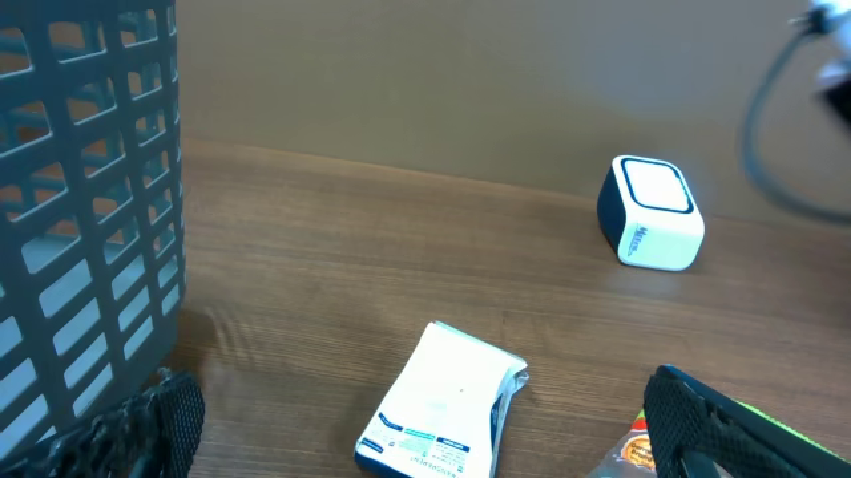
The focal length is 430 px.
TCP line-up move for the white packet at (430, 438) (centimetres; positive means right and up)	[+0, -14]
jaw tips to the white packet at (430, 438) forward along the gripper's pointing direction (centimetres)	10
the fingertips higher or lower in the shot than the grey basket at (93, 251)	lower
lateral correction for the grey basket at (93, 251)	left
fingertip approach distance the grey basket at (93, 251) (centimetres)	10
